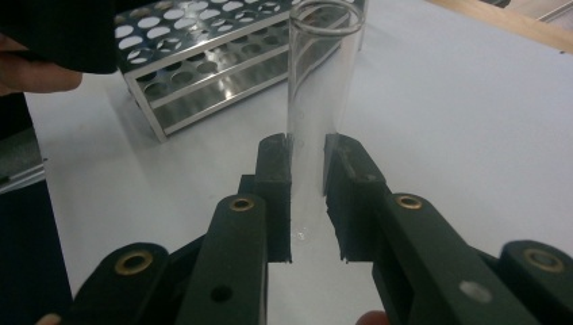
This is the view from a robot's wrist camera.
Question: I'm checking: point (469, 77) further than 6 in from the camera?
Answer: Yes.

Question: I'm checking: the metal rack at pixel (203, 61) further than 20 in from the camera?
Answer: No.

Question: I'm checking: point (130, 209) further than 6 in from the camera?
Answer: Yes.

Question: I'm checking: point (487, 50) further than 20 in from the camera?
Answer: No.

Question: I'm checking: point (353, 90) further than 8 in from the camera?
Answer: Yes.

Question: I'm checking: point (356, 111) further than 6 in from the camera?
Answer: Yes.

